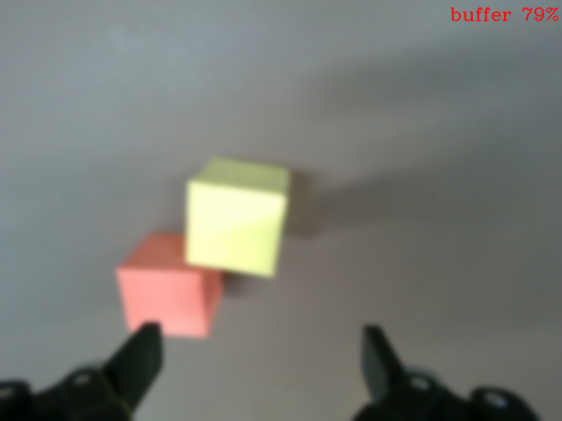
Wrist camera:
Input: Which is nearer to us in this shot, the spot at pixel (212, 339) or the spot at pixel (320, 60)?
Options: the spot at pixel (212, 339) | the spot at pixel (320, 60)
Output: the spot at pixel (320, 60)
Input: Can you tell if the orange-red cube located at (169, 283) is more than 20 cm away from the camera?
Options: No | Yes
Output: Yes
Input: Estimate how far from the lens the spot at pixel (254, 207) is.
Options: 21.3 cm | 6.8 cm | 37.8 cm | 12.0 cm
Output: 21.3 cm
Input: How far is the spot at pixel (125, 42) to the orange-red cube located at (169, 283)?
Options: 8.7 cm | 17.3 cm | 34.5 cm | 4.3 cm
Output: 17.3 cm
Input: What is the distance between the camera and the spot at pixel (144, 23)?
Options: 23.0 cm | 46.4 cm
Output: 23.0 cm
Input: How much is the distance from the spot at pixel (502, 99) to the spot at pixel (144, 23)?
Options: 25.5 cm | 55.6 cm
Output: 25.5 cm
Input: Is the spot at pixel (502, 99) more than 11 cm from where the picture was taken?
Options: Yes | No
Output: Yes
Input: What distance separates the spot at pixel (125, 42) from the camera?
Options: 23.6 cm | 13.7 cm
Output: 23.6 cm
